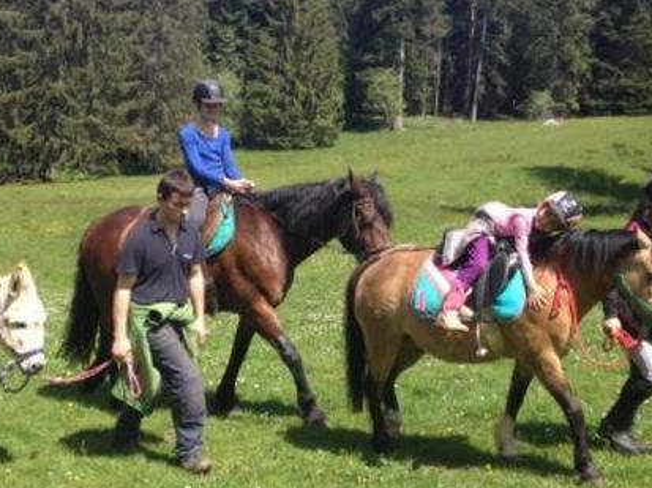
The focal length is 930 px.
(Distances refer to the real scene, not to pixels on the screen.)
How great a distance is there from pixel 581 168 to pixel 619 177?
2.85 metres

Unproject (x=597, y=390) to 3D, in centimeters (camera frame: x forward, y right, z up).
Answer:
(1175, 347, -188)

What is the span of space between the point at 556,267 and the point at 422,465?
2344 millimetres

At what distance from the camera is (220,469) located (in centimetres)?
886

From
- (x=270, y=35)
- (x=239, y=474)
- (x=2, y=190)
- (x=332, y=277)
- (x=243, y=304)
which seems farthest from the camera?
(x=270, y=35)

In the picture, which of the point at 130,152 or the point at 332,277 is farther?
the point at 130,152

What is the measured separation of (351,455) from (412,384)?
2969 millimetres

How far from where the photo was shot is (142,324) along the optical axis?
8730 millimetres

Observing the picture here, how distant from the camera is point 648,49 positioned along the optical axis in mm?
75916

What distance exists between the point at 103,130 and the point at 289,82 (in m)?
17.3

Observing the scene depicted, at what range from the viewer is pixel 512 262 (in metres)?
8.55

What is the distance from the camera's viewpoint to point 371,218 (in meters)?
10.5

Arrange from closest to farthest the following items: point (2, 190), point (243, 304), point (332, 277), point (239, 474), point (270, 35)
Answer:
point (239, 474)
point (243, 304)
point (332, 277)
point (2, 190)
point (270, 35)

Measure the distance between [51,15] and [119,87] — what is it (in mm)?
6067

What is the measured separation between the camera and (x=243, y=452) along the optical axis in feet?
31.6

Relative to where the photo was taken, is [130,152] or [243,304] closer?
[243,304]

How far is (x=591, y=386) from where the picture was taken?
1194 centimetres

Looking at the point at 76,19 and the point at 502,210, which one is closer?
the point at 502,210

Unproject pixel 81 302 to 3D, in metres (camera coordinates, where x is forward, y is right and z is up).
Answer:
(11.71, -3.07, -0.73)

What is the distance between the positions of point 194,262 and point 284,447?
220 cm

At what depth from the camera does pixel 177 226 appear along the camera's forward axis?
894cm

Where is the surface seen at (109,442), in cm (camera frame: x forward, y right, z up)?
(990, -229, -211)

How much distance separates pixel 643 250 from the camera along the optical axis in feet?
27.1
